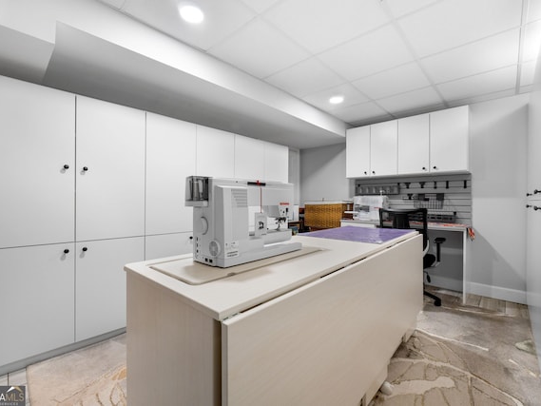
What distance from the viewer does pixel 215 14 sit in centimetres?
182

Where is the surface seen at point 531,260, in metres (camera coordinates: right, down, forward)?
(2.51, 0.55, 2.50)

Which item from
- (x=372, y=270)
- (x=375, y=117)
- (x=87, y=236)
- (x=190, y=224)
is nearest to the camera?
(x=372, y=270)

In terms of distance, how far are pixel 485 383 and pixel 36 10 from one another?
3.64 m

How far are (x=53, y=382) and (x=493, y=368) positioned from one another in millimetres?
3048

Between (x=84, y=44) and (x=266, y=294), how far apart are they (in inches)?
84.2

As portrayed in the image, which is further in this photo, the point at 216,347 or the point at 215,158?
the point at 215,158

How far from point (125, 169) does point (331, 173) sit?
350 centimetres

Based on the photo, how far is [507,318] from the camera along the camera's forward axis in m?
2.66

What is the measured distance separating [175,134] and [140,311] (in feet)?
6.67

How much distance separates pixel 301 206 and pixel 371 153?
1.78 meters

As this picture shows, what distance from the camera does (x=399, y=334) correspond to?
5.88 feet

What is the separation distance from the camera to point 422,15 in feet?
6.08

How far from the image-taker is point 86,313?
211 centimetres

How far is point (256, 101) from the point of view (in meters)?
2.79

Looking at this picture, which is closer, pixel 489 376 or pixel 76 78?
pixel 489 376

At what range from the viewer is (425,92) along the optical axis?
3.08 metres

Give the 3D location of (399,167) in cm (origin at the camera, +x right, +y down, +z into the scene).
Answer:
(183, -50, 365)

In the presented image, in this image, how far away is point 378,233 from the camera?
6.96ft

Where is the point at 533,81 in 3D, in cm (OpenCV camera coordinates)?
(250, -116, 246)

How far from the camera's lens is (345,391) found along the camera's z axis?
3.75 feet

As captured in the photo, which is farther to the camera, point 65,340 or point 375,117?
point 375,117

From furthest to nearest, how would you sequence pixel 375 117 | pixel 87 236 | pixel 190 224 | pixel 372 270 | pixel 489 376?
1. pixel 375 117
2. pixel 190 224
3. pixel 87 236
4. pixel 489 376
5. pixel 372 270
